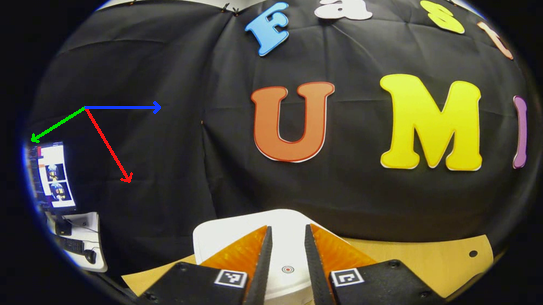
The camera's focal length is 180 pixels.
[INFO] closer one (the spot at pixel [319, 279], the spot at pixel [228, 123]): The spot at pixel [319, 279].
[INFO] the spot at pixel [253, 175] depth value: 65.5 centimetres.
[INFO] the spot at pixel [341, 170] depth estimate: 47.4 centimetres.
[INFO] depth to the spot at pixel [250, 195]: 69.8 centimetres.
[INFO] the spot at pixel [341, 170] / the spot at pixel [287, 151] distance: 18.6 centimetres.
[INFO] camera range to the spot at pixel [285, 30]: 53.4 centimetres.
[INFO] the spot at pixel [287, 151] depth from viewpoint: 56.4 centimetres.
